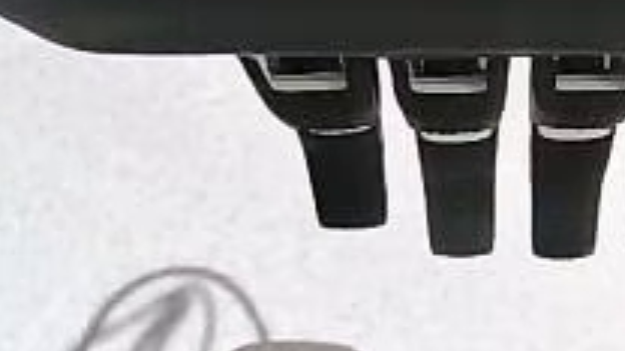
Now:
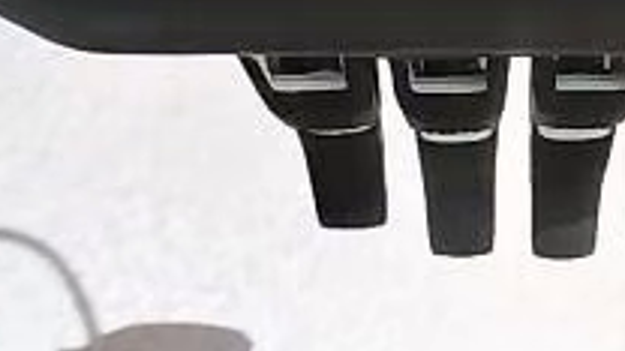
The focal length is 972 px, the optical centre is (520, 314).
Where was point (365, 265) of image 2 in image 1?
[488, 298]
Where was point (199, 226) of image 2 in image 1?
[338, 258]
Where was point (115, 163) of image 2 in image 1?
[265, 199]
